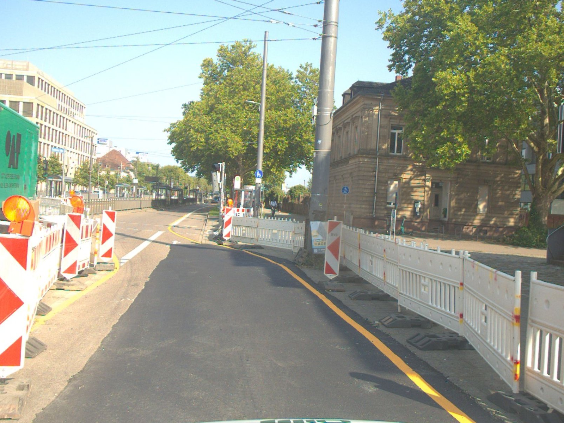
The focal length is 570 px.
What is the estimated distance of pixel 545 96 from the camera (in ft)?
127

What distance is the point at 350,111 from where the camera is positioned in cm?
4831

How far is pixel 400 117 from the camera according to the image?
44.0 meters

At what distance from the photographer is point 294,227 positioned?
18699 millimetres

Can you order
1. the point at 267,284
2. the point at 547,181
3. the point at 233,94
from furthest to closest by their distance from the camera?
1. the point at 233,94
2. the point at 547,181
3. the point at 267,284

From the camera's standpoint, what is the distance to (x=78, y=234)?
1003 cm

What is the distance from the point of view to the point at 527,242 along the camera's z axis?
36.2m

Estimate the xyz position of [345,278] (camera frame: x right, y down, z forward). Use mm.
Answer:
(1365, 1364, 12194)

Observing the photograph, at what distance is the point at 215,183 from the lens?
2955cm

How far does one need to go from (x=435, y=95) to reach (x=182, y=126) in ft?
98.8

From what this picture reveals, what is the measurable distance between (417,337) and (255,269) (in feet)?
19.6

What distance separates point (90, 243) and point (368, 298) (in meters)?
6.20

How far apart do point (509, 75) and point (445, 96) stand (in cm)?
434

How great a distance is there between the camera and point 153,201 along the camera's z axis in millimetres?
63490

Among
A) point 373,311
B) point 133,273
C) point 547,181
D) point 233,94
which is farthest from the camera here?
point 233,94

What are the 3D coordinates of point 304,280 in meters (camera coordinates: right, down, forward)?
(0.45, 1.31, 11.39)

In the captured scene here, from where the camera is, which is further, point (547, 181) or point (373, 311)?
point (547, 181)

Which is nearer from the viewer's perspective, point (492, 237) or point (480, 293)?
point (480, 293)

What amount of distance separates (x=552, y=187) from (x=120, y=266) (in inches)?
1370

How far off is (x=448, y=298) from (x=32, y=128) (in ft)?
49.6

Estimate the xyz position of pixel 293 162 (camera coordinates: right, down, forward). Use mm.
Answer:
(1639, -6368, 77981)

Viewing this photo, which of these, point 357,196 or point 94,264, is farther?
point 357,196

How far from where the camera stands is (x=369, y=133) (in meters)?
43.8
